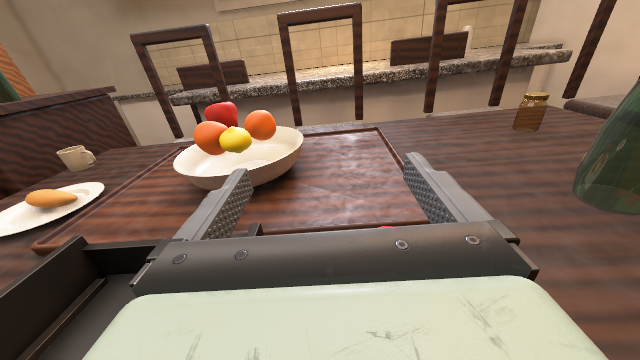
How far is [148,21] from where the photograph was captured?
2.522 m

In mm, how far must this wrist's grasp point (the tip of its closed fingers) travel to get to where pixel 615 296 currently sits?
431

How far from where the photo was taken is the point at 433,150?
28.50 inches

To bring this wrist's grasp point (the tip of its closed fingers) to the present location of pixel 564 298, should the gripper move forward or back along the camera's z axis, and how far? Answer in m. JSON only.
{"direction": "forward", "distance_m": 0.134}

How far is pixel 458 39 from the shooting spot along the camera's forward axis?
132.1 centimetres

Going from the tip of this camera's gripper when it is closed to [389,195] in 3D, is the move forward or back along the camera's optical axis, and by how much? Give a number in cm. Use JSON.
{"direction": "forward", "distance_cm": 35.5}

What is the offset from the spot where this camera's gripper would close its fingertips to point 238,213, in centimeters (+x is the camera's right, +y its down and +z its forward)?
(-5.5, 2.6, -2.2)

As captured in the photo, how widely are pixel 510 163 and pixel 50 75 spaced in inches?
179.84

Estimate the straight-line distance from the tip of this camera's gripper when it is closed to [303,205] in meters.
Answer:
0.366

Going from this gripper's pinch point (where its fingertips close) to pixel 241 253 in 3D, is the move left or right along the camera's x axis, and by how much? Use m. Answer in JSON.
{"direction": "left", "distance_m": 0.029}

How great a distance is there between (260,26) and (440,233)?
9.616 ft

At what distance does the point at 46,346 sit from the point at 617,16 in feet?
9.951

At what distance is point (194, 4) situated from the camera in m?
2.437

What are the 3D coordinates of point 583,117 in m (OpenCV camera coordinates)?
(0.964, -0.229, 0.826)

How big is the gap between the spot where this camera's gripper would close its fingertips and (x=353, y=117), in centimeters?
133.3

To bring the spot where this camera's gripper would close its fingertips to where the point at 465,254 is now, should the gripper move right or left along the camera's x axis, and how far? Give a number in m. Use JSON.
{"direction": "right", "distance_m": 0.037}

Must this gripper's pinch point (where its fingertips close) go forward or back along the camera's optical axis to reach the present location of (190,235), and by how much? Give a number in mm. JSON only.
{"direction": "back", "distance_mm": 61}

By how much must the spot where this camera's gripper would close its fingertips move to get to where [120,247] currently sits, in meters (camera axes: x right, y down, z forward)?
(-0.330, 0.115, 0.205)

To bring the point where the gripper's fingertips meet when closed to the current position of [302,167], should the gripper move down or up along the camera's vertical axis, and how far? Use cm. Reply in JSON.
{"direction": "up", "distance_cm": 3.3}

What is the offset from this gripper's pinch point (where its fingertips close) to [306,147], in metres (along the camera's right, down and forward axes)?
(-0.054, -0.115, 0.670)
